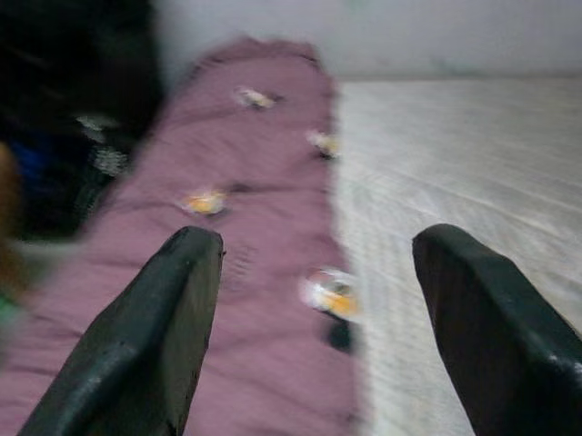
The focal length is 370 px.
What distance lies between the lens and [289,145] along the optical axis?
0.86 metres

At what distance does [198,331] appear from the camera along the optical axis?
0.08 m

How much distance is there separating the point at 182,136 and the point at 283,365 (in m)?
0.68

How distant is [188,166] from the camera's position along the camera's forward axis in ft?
2.75

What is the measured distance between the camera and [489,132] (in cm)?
95.3

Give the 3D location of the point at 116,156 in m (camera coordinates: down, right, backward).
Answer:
(-0.171, -0.506, -1.082)

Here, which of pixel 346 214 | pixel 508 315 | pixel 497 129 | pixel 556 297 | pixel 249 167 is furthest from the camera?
pixel 497 129

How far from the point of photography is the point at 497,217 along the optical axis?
2.238 feet

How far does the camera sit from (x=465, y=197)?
73.4 centimetres

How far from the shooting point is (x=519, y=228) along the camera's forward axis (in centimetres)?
65.7

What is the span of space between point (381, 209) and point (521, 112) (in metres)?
0.64

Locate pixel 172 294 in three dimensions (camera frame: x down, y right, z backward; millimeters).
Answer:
(14, -21, -67)

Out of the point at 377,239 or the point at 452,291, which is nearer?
the point at 452,291

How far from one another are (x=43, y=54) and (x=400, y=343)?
1074mm

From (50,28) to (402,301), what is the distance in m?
1.01

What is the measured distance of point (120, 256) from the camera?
61.6cm

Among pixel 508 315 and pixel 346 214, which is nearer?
pixel 508 315

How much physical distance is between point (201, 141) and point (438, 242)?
0.89 meters

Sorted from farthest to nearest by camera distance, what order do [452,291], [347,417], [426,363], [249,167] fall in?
1. [249,167]
2. [426,363]
3. [347,417]
4. [452,291]

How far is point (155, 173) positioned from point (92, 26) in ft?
1.39

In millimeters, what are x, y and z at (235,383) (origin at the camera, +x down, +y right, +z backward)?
(188, -62, -415)

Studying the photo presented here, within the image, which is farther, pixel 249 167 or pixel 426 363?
pixel 249 167

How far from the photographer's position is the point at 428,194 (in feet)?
2.45
